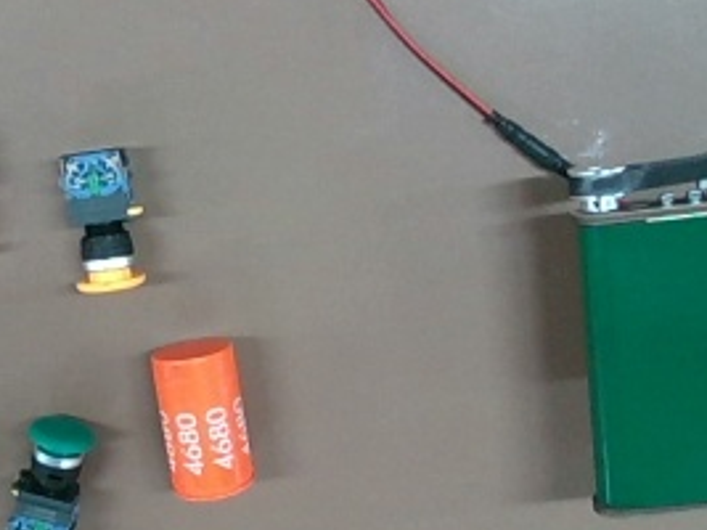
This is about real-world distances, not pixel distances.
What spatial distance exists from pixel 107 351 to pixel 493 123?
25.6cm

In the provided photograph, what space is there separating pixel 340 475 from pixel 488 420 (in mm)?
92

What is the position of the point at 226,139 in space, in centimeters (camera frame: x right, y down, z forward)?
(-7.2, -7.1, 57.4)

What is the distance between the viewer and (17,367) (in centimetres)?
58.7

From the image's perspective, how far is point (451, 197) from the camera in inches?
23.28

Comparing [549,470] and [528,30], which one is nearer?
[528,30]

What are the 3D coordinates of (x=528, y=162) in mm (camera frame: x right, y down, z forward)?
(96, -58, 592)

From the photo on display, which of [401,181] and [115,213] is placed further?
[401,181]

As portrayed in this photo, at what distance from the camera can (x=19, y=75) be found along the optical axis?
0.557m

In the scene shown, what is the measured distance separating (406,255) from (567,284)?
0.093m

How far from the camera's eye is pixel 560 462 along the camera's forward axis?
0.625 meters

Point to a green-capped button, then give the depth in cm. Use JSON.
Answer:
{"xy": [51, 488], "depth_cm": 57.3}

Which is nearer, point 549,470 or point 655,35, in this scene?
point 655,35

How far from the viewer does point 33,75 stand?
558 mm

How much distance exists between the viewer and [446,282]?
600 mm

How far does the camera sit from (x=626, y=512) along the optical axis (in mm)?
559

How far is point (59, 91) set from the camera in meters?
0.561

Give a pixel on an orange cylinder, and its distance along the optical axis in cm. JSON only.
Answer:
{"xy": [213, 414], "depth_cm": 55.7}

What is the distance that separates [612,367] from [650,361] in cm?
1.8
